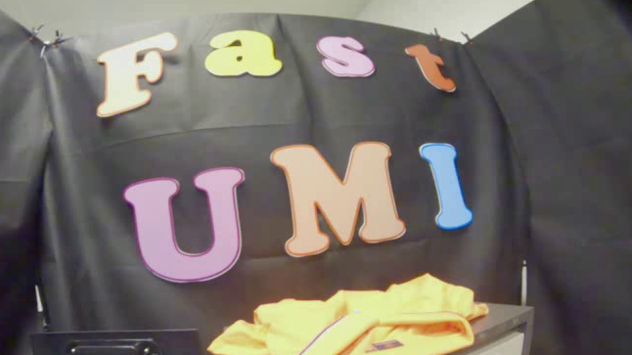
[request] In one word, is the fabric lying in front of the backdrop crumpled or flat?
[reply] Crumpled
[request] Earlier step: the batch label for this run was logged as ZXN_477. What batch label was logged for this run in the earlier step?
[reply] ZXN_477
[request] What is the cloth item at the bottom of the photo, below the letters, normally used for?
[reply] It looks like a garment, which is normally worn on the body.
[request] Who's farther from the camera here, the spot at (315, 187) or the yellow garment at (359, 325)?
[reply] spot at (315, 187)
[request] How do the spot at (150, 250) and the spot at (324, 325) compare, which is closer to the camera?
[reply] spot at (324, 325)
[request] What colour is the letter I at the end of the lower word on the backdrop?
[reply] The letter I is blue.
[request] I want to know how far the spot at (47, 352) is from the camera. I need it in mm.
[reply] 337
